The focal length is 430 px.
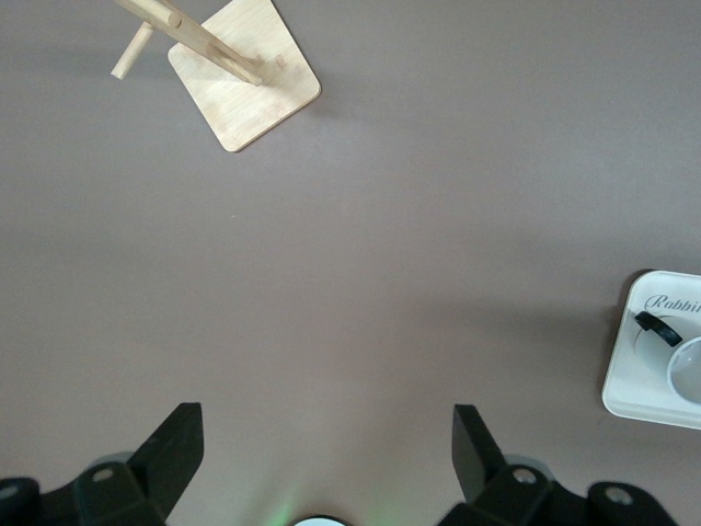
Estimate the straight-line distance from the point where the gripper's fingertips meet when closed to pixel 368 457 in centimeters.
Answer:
57.2

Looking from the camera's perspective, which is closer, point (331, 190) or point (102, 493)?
point (102, 493)

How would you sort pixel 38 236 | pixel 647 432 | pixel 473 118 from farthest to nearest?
pixel 38 236 > pixel 647 432 > pixel 473 118

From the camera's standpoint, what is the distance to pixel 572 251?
58.3cm

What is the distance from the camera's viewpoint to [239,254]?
63.6 centimetres

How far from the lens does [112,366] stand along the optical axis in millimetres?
698

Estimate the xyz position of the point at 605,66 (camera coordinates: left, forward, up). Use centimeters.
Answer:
(-31.8, 53.2, 25.5)

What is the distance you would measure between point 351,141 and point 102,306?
0.47 meters

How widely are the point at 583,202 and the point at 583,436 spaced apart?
1.154ft

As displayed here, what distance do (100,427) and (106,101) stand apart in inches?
21.10

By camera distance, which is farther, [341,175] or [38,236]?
[38,236]

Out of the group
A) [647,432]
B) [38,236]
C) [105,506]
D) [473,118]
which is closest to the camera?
[105,506]

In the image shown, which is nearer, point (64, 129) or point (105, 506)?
point (105, 506)

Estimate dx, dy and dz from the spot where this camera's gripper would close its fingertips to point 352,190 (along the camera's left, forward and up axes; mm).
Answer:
(-8, 434, 171)

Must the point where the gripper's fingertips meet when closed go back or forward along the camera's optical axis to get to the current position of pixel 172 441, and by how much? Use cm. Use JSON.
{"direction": "back", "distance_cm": 3.8}

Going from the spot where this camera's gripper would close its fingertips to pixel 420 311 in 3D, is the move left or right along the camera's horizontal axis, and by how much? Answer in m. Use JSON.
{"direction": "right", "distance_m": 0.107}

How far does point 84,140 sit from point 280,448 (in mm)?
566

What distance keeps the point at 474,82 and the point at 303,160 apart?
25.0 centimetres

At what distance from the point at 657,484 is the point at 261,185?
0.74m

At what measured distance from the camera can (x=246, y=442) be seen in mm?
699

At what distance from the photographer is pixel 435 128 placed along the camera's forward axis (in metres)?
0.57

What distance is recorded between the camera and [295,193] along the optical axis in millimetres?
608

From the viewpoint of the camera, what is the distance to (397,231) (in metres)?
0.60

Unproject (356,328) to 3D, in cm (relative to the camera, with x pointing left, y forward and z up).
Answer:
(-0.4, 63.9, -9.1)

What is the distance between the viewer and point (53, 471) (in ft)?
2.48

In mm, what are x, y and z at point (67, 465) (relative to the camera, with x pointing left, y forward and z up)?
(510, 748, -351)

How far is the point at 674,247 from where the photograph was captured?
1.862 feet
